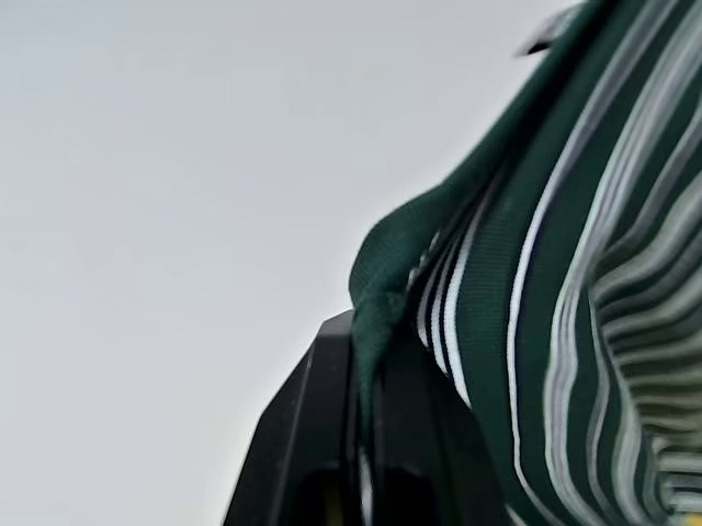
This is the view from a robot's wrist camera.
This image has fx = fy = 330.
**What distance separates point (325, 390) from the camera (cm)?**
6.2 cm

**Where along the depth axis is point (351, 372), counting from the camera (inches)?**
2.6 in

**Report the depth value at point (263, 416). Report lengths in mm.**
62 mm

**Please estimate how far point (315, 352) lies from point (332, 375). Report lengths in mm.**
7 mm

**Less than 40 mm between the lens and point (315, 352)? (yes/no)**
no

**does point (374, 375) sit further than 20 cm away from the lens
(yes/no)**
no

